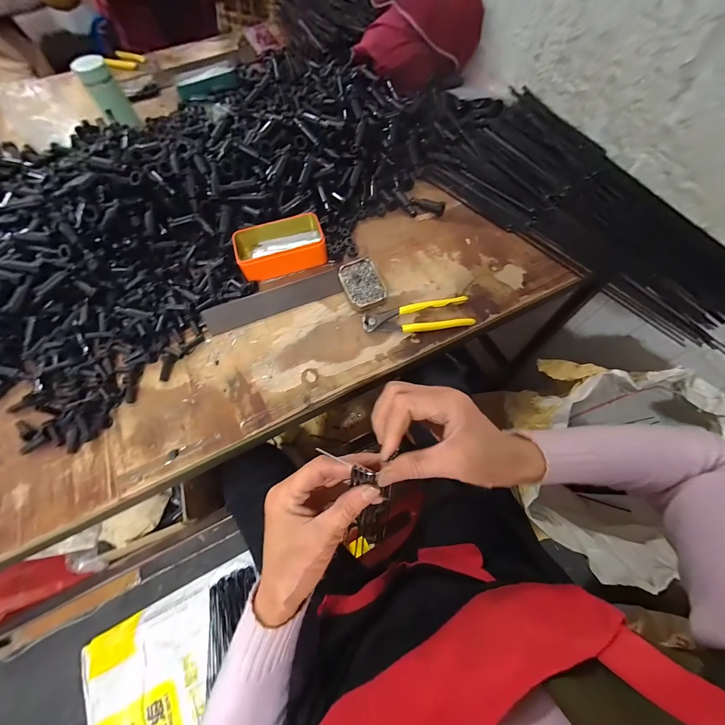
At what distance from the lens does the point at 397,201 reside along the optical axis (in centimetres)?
56.7

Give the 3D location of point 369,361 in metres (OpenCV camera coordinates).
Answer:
(0.011, -0.001, 0.455)

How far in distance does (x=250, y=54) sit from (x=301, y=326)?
0.827 meters

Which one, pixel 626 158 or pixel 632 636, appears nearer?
pixel 632 636

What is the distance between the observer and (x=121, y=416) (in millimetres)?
429

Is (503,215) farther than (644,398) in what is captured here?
No

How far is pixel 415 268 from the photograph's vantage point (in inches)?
20.32

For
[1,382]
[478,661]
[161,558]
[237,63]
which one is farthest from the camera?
[161,558]

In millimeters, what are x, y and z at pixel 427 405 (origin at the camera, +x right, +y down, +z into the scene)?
(49, 32, 232)

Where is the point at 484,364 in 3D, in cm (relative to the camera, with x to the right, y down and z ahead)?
(42.0, 0.6, 105.4)

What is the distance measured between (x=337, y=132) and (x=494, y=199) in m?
0.313

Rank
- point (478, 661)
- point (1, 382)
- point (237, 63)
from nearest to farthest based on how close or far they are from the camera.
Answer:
point (478, 661), point (1, 382), point (237, 63)

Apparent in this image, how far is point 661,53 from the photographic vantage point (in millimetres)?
423

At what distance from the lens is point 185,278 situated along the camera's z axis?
517 millimetres

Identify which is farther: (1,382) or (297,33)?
(297,33)

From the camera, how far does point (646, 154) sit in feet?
1.569

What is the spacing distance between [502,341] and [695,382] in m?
0.565

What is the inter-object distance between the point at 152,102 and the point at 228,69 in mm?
197

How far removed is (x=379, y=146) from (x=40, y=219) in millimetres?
585

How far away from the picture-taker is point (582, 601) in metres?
0.219

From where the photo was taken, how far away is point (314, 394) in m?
0.436

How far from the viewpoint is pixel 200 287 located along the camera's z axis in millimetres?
503

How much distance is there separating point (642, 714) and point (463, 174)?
691 millimetres
